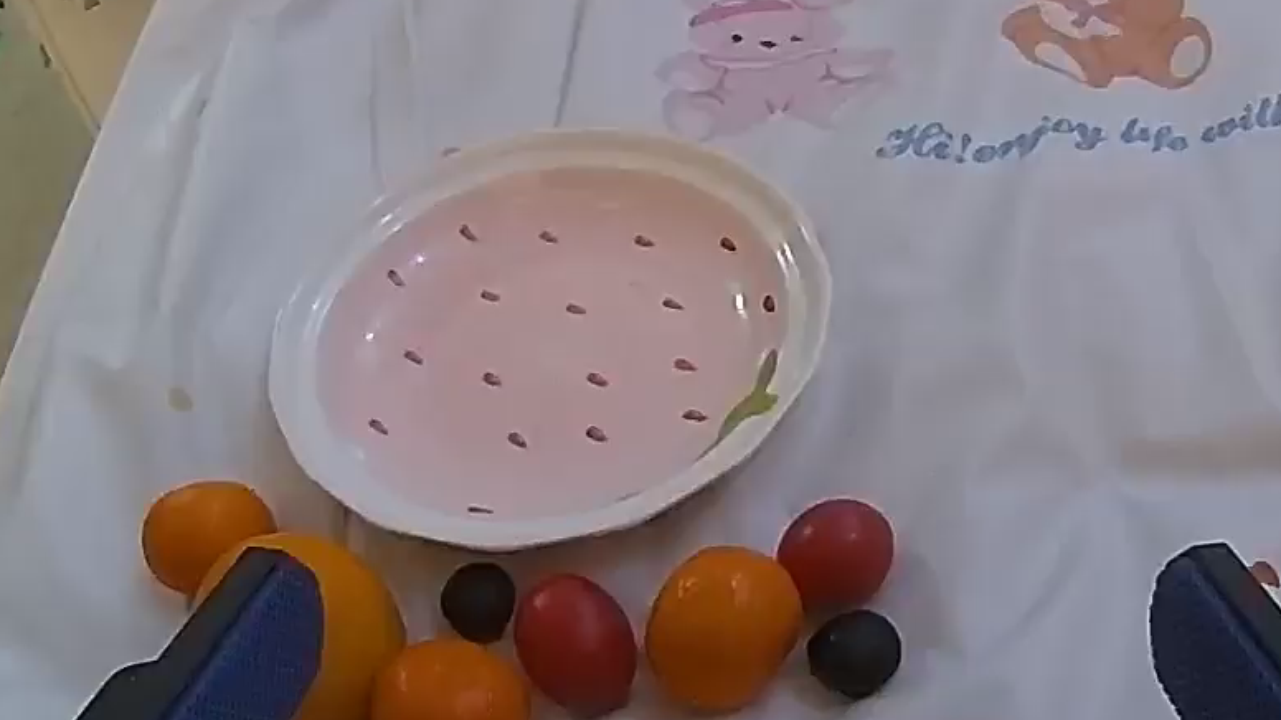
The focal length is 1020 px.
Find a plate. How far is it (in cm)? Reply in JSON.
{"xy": [383, 492], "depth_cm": 29.8}
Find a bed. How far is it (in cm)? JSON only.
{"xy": [1275, 360], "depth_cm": 30.4}
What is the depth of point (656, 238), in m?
0.404
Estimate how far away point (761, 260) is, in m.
0.374
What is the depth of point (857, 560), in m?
0.269
